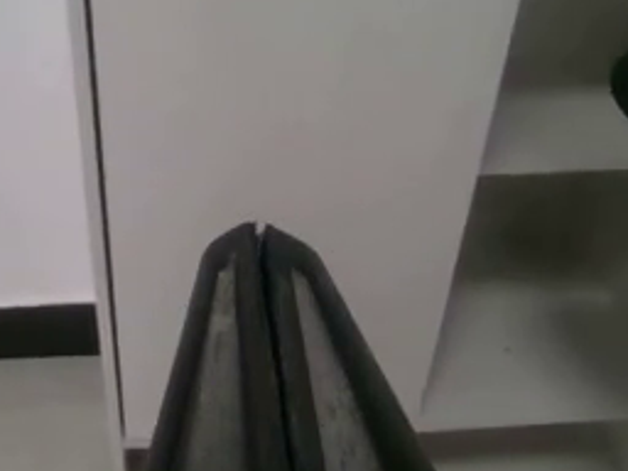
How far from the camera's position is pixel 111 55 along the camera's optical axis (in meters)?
0.379

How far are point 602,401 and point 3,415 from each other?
495mm

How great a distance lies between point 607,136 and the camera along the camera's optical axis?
1.906ft

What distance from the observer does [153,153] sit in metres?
0.413

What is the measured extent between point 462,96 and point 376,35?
6.2 cm

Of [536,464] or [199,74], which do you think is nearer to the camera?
[199,74]

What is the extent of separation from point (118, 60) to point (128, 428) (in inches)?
10.13

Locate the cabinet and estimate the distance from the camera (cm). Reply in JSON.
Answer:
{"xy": [320, 82], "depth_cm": 41.6}

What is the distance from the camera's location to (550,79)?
0.652m

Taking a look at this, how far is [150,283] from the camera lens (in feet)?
1.505

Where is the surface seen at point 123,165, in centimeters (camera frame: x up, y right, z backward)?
(3.7, -10.1, -41.2)

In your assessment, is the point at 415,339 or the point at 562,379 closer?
the point at 415,339

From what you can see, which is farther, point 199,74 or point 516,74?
point 516,74

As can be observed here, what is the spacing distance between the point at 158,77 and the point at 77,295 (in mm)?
364

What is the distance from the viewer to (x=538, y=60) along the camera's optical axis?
678 mm

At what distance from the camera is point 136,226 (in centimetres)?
43.5

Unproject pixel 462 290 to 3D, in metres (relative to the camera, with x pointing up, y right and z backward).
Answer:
(-0.049, 0.124, -0.716)

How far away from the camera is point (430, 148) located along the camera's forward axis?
0.454 m
